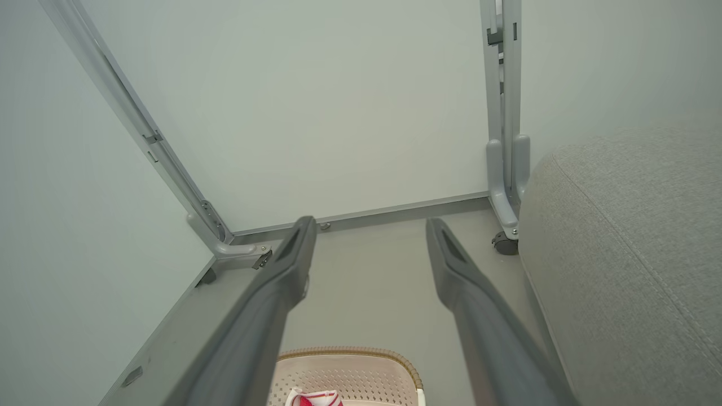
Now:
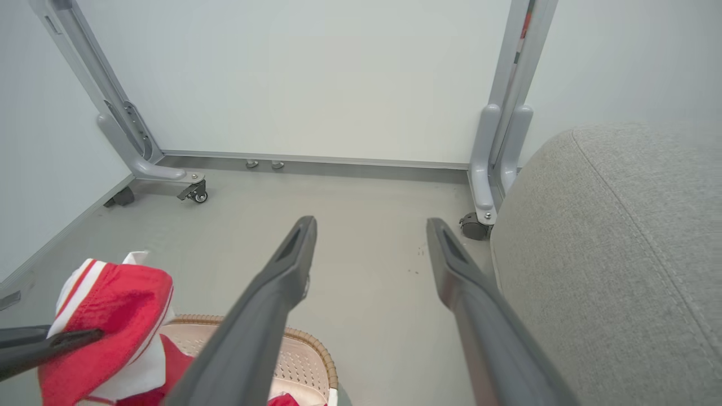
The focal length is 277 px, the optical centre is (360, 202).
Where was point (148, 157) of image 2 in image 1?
[223, 240]
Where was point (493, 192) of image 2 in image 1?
[516, 210]
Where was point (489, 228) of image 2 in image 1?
[517, 241]
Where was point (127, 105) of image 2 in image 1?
[203, 202]
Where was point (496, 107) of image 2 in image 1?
[497, 141]
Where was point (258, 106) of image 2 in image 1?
[304, 182]
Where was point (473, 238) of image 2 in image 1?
[507, 254]
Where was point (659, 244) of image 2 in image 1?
[616, 222]
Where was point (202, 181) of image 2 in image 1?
[269, 251]
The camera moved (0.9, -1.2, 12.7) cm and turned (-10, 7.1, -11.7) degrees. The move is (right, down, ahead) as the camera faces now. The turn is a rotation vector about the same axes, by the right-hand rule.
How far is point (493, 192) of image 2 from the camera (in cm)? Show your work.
Same point in image 1: (516, 210)
Lens distortion: small
Without the rotation = (516, 210) rotated by (10, -7.1, 11.7) degrees = (474, 189)
Parallax in x = 474 − 493 = -19 px
Pixels from centre = 474 − 360 = 114 px
Depth = (focal length × move right − pixels from centre × move ahead) ÷ parallax = (277 × 0.9 − 114 × 12.7) ÷ (-19) = (249.3 − 1447.8) ÷ (-19) = -1198.5 ÷ (-19) = 63.1 cm
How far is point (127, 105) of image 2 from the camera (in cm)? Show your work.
Same point in image 1: (203, 202)
Lens distortion: too large to triangulate
Depth by eye ≈ 75.0 cm
